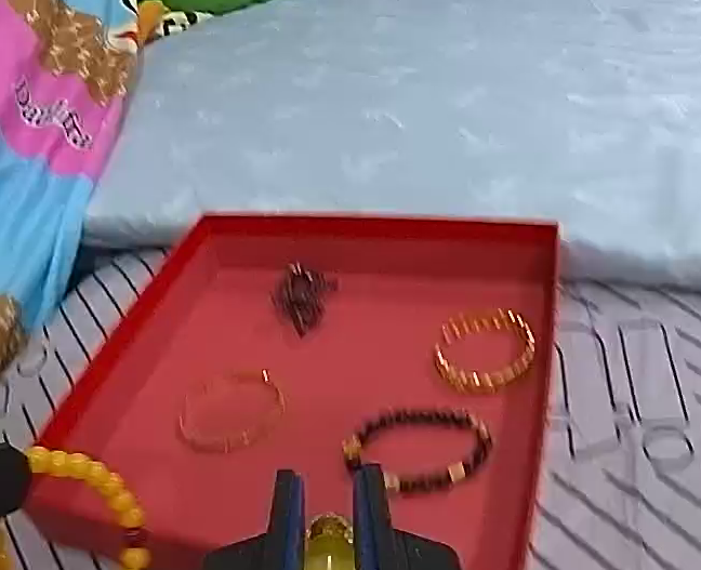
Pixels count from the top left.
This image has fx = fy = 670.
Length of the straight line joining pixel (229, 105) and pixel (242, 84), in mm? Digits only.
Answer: 56
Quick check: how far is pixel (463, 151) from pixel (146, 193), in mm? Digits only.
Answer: 250
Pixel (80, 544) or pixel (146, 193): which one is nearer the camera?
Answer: pixel (80, 544)
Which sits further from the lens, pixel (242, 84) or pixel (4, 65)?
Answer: pixel (242, 84)
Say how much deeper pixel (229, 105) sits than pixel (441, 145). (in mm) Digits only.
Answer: 124
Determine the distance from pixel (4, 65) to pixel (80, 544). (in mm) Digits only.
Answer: 477
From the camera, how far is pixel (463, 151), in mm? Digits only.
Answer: 498
